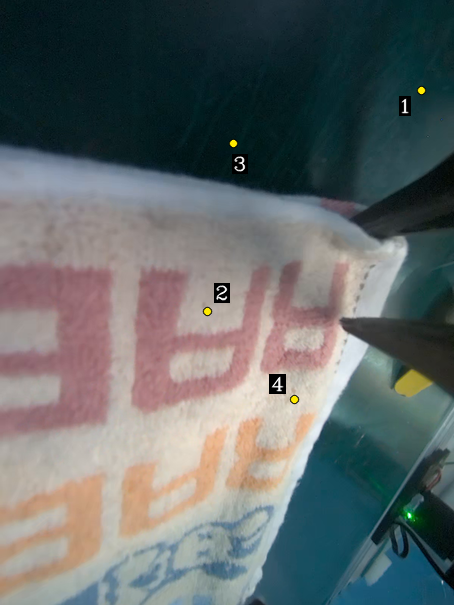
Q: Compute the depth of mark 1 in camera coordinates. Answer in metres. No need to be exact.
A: 0.08
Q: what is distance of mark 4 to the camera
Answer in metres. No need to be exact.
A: 0.11
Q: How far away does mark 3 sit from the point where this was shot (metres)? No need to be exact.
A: 0.06
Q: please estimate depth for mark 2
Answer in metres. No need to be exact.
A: 0.07
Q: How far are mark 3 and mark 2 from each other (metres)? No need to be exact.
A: 0.04
